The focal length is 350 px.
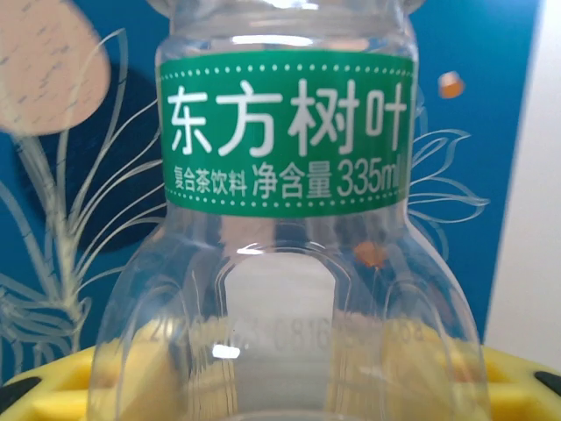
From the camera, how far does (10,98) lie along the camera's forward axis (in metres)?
0.228

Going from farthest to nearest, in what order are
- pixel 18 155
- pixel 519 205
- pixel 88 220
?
pixel 519 205 > pixel 88 220 > pixel 18 155

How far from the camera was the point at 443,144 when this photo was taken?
0.480 m

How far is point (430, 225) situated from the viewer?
20.66 inches

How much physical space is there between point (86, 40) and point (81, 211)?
13.2 cm

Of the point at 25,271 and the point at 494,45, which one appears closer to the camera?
the point at 25,271

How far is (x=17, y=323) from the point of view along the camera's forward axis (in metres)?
0.249

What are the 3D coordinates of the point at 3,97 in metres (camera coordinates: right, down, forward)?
(-0.183, -0.074, 0.225)

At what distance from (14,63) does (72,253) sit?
14.0 cm

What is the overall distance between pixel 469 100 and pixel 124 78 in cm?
41.2

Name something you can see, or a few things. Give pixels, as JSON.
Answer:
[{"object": "green-labelled bottle", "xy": [285, 263]}]

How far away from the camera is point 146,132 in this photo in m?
0.313

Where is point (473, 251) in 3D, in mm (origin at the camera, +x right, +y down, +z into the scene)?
(283, 60, 502)

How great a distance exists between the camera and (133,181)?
0.309 meters

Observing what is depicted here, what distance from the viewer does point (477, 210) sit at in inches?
18.97

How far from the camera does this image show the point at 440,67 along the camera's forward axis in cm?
45.4

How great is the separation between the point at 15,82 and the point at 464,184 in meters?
0.506

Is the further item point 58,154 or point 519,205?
point 519,205
